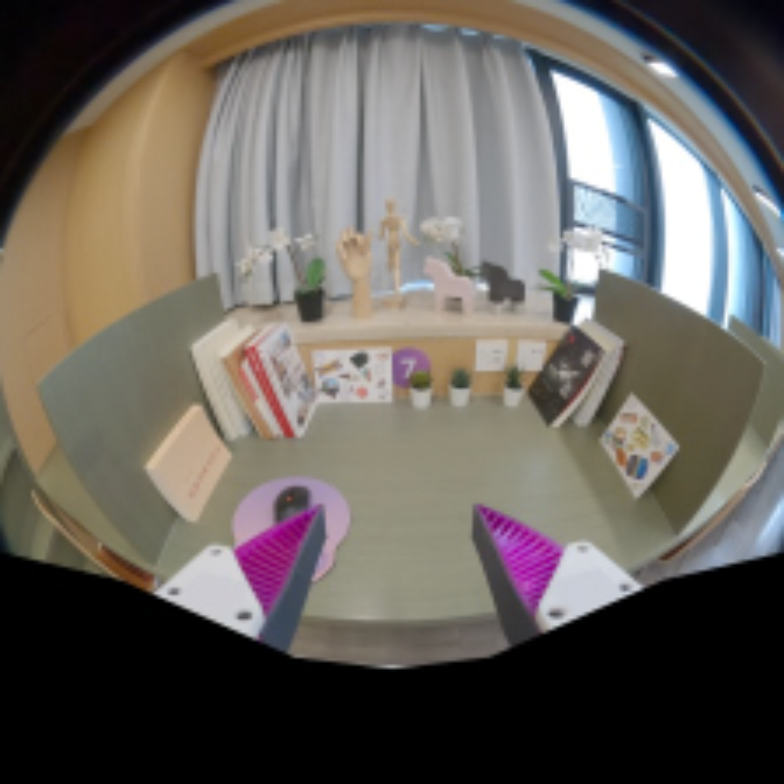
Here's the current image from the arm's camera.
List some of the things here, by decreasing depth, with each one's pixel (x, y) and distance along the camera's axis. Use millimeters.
- book: [362, 372]; 818 mm
- small potted plant: [421, 379]; 795 mm
- pink horse figurine: [446, 285]; 792 mm
- wooden mannequin figure: [393, 225]; 790 mm
- white orchid plant: [309, 278]; 789 mm
- black horse figurine: [502, 288]; 786 mm
- small potted plant: [460, 390]; 786 mm
- white orchid plant: [449, 232]; 785 mm
- small potted plant: [512, 379]; 779 mm
- wooden hand model: [351, 250]; 722 mm
- book: [561, 383]; 712 mm
- book: [274, 358]; 654 mm
- book: [600, 334]; 639 mm
- book: [215, 383]; 638 mm
- book: [232, 355]; 620 mm
- white orchid plant: [579, 239]; 610 mm
- book: [635, 442]; 520 mm
- book: [187, 467]; 505 mm
- black computer mouse: [292, 502]; 496 mm

